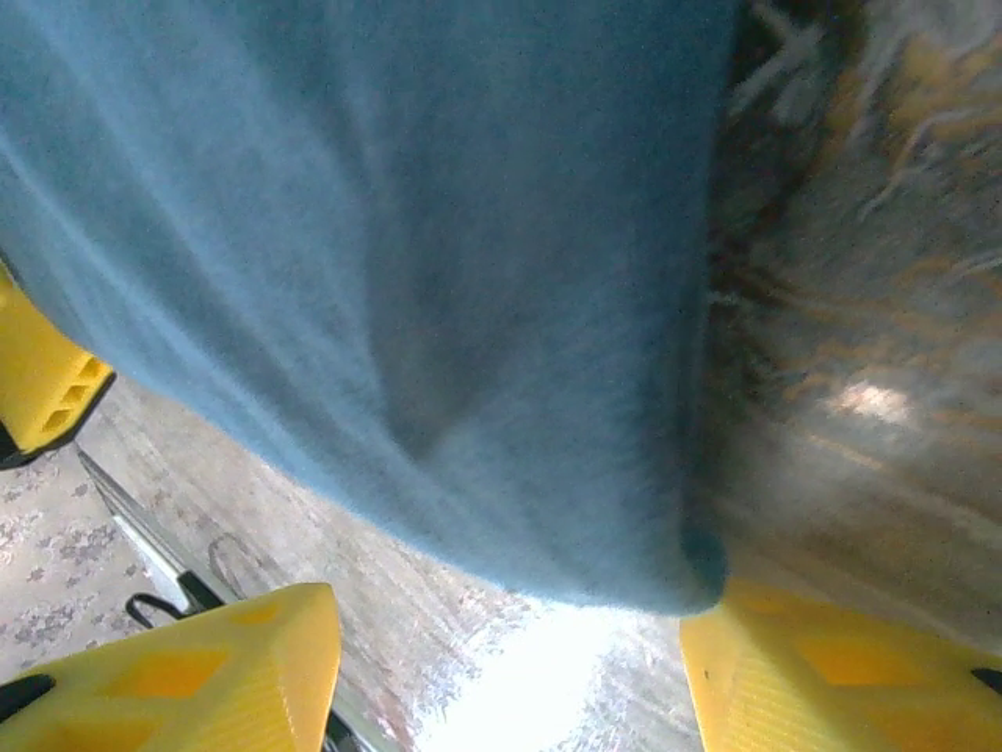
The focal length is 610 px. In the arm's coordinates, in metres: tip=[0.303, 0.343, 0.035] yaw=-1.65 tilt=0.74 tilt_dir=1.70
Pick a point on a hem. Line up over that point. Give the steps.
Hem: pixel (551, 589)
Spot straight below the gripper: (534, 583)
Error right in the image ≈ 0.002 m
Error up in the image ≈ -0.002 m
Image right, in the arm's axes = (cos(yaw), sin(yaw)) = (cos(-1.65), sin(-1.65)) = (-0.079, -0.997)
Image up, in the arm's axes = (-sin(yaw), cos(yaw)) = (0.997, -0.079)
Move = error right * image right + error up * image up = 0.002 * (-0.079, -0.997) + (-0.002) * (0.997, -0.079) = (-0.002, -0.002) m
Target = tip + move = (0.303, 0.343) + (-0.002, -0.002) = (0.301, 0.341) m
Distance to move = sqrt((-0.002)^2 + (-0.002)^2) = 0.003 m
Lined up already (within 0.02 m)? 0.003 < 0.02, so yes
